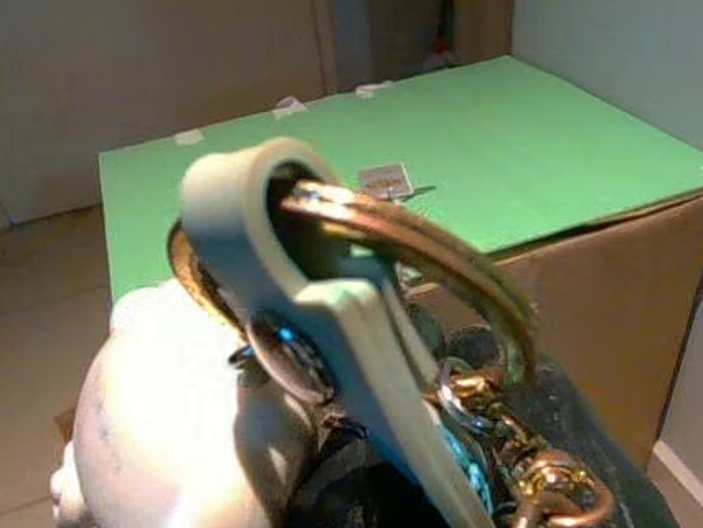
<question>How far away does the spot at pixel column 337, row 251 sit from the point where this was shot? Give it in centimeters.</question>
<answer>6.4 cm.</answer>
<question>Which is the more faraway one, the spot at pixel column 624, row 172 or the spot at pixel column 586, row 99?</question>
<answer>The spot at pixel column 586, row 99.</answer>
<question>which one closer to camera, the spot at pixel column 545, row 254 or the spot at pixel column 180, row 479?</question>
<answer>The spot at pixel column 180, row 479.</answer>
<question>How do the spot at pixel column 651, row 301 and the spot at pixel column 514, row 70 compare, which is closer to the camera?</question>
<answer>The spot at pixel column 651, row 301.</answer>
